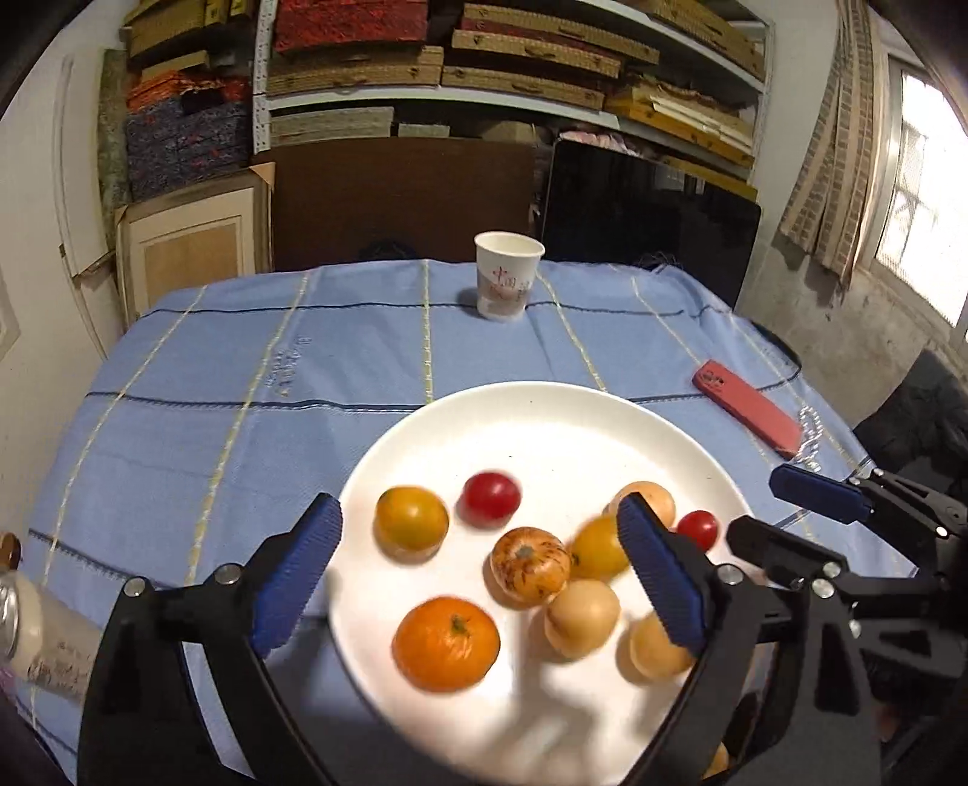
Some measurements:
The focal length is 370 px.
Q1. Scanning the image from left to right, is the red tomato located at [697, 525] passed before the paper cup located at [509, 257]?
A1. no

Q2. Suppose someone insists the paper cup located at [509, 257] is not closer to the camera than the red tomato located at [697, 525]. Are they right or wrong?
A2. right

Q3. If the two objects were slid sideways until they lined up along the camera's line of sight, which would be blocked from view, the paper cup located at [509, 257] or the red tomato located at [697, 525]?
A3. the paper cup

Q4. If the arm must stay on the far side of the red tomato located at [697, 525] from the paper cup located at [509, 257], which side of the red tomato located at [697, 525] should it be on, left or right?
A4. right

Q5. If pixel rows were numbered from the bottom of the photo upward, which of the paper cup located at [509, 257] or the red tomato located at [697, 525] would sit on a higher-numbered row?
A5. the paper cup

